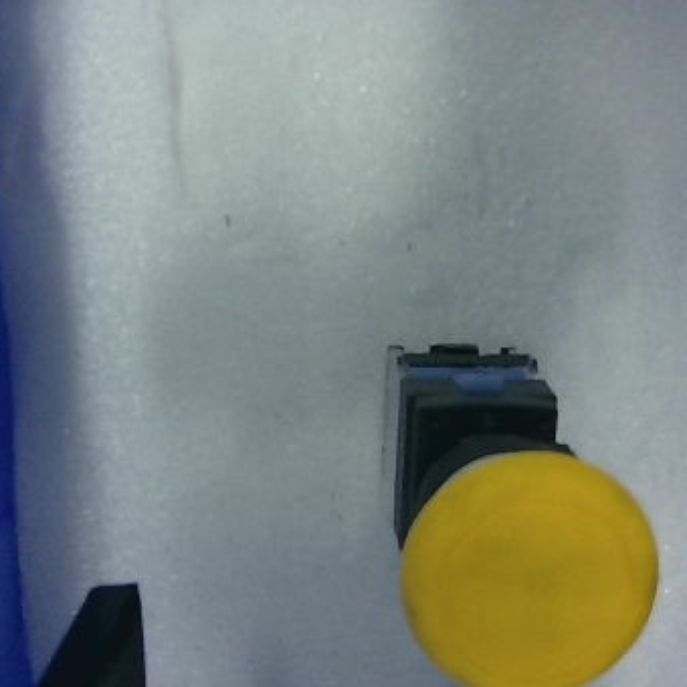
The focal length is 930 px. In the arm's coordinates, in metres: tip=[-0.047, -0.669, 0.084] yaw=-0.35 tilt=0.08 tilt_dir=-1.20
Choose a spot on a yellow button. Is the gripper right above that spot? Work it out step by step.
Yellow button: pixel (532, 548)
Spot straight below the gripper: (419, 605)
Gap right in the image: about 0.014 m
Gap up in the image: about 0.021 m
Image right, in the arm's axes = (cos(yaw), sin(yaw)) = (cos(-0.35), sin(-0.35)) = (0.939, -0.343)
Image up, in the arm's axes = (-sin(yaw), cos(yaw)) = (0.343, 0.939)
Move = gap right * image right + gap up * image up = 0.014 * (0.939, -0.343) + 0.021 * (0.343, 0.939) = (0.020, 0.015) m
Goal = tip + move = (-0.047, -0.669) + (0.020, 0.015) = (-0.027, -0.654) m
Distance to move = sqrt(0.020^2 + 0.015^2) = 0.025 m
Lined up (within 0.02 m)? 0.025 >= 0.02, so no
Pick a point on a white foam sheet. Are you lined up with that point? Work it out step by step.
White foam sheet: pixel (312, 134)
Spot straight below the gripper: (419, 605)
Gap right in the image: about -0.016 m
Gap up in the image: about 0.079 m
Image right, in the arm's axes = (cos(yaw), sin(yaw)) = (cos(-0.35), sin(-0.35)) = (0.939, -0.343)
Image up, in the arm's axes = (-sin(yaw), cos(yaw)) = (0.343, 0.939)
Move = gap right * image right + gap up * image up = -0.016 * (0.939, -0.343) + 0.079 * (0.343, 0.939) = (0.012, 0.080) m
Goal = tip + move = (-0.047, -0.669) + (0.012, 0.080) = (-0.035, -0.589) m
Distance to move = sqrt(0.012^2 + 0.080^2) = 0.081 m
Lined up (within 0.02 m)? 0.081 >= 0.02, so no
